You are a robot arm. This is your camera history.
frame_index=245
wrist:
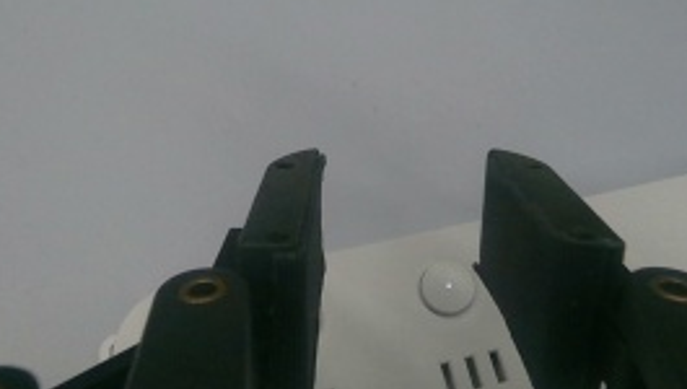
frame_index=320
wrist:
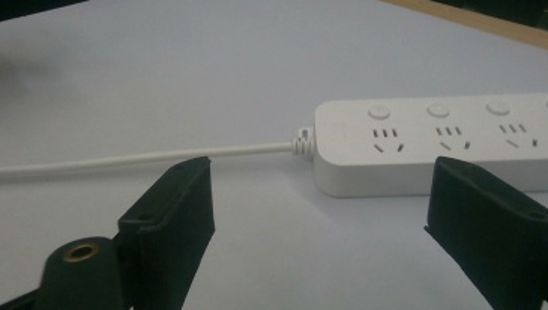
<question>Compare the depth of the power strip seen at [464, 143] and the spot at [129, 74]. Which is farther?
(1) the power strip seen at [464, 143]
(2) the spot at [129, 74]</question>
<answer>(2)</answer>
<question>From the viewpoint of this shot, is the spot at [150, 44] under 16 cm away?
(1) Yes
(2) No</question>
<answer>(2)</answer>
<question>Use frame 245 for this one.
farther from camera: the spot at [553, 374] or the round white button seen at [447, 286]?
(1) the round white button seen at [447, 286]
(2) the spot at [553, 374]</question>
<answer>(1)</answer>
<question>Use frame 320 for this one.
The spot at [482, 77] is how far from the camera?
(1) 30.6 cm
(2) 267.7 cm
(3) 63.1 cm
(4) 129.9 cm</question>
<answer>(1)</answer>
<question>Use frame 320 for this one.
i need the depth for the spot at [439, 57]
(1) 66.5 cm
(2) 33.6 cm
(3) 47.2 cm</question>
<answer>(2)</answer>
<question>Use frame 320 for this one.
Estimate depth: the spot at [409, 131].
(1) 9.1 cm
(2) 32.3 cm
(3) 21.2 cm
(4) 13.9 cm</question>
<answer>(3)</answer>
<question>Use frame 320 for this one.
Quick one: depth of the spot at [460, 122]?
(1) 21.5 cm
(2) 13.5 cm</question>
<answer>(1)</answer>
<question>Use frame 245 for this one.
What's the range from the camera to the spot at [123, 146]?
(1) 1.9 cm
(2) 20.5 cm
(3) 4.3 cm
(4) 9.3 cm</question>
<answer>(2)</answer>
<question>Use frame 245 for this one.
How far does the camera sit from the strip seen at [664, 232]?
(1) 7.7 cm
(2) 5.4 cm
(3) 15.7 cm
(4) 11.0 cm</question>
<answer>(3)</answer>
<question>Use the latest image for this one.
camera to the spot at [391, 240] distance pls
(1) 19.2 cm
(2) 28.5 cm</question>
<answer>(1)</answer>
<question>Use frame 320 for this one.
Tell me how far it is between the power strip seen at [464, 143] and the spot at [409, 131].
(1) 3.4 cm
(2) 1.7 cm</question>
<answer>(1)</answer>
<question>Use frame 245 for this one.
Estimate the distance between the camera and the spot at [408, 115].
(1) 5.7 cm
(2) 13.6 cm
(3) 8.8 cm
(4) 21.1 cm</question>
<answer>(4)</answer>
